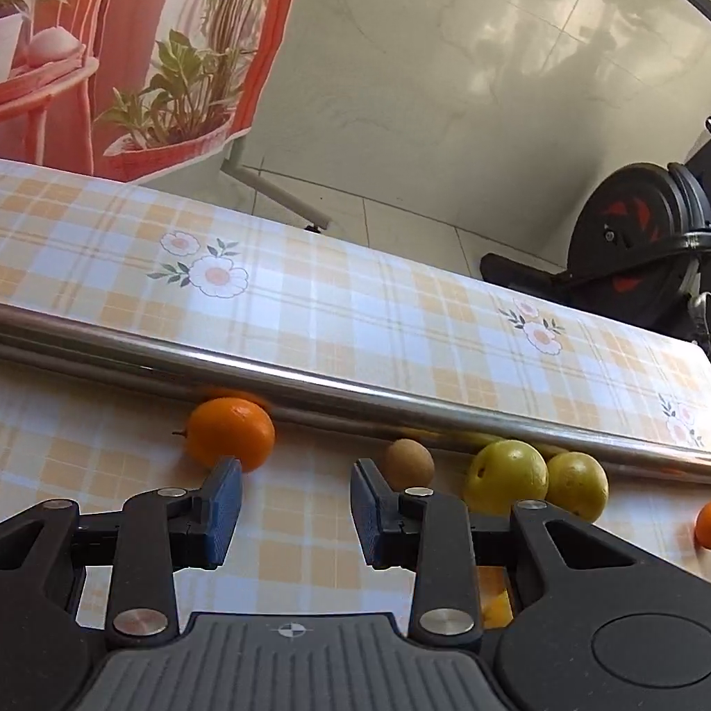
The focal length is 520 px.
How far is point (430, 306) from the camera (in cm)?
38.0
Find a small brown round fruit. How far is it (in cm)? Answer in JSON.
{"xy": [411, 462], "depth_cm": 25.4}
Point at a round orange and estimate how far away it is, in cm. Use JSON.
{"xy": [230, 433], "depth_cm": 22.6}
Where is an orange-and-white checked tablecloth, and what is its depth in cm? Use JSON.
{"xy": [39, 405], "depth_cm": 23.4}
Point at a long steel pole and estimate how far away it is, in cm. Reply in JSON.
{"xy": [137, 357], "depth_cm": 24.3}
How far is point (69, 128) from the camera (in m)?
0.64
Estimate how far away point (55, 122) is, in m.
0.61
